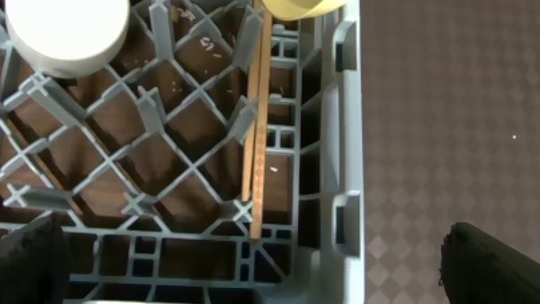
Along the approach direction, how far must the gripper still advance to reach the cup?
approx. 13.9 centimeters
How do I reposition the tool tip sideways and up or down so it's aimed at the cup?
9.3 centimeters left, 1.4 centimeters up
